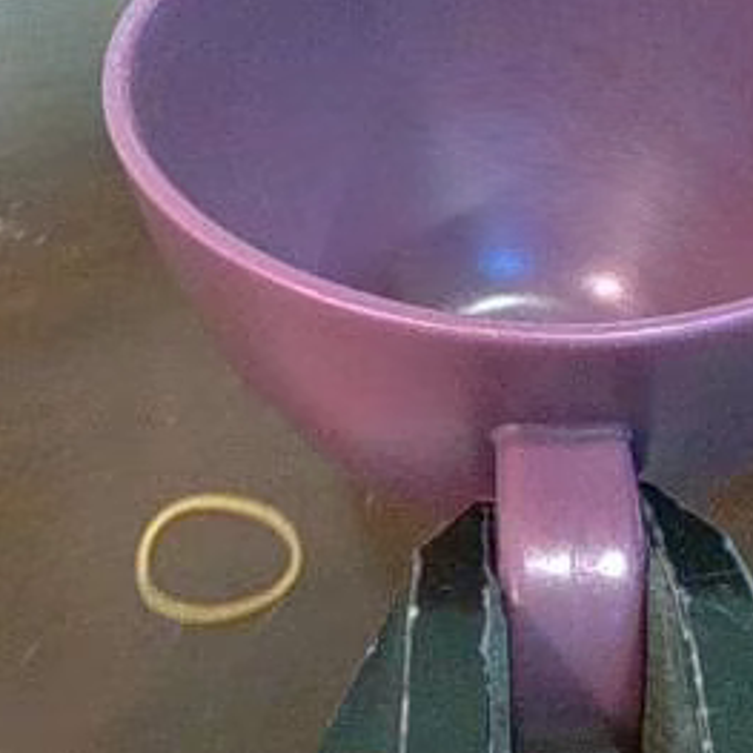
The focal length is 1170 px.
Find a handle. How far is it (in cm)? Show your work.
Position in the image: (565, 491)
Edge pixels: (568, 426), (575, 750)
Size in the image = √((575 - 568)² + (750 - 426)²) = 324 px
Actual size ≈ 2.7 cm
Depth = focal length · actual size / size in the image = 1170 · 2.7 / 324 = 9.8 cm
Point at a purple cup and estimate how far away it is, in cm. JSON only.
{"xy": [548, 170], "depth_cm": 18.8}
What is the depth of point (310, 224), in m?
0.174
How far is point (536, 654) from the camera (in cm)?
9.1
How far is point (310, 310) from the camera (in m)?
0.100
